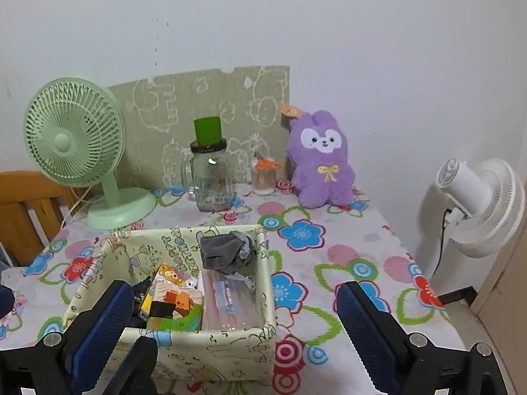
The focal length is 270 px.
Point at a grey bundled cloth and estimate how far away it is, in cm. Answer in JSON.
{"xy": [226, 254], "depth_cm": 26.5}
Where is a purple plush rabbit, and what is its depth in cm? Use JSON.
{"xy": [316, 143], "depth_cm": 51.8}
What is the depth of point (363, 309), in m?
0.088
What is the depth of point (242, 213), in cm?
53.4
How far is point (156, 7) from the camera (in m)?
0.455
